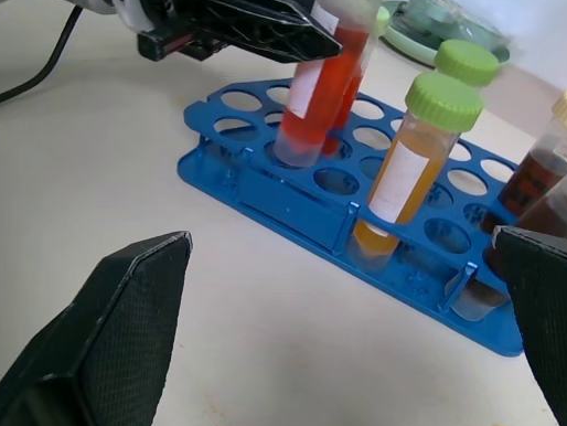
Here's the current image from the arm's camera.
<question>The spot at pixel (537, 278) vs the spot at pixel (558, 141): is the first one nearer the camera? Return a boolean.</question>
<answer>True</answer>
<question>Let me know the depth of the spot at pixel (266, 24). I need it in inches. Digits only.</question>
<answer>7.9</answer>
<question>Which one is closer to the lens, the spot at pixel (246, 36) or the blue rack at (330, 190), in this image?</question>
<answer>spot at pixel (246, 36)</answer>
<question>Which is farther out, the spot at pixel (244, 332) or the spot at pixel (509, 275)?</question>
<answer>spot at pixel (244, 332)</answer>
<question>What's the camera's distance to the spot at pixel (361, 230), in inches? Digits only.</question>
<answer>9.5</answer>
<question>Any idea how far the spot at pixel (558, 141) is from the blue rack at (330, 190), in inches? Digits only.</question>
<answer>5.0</answer>
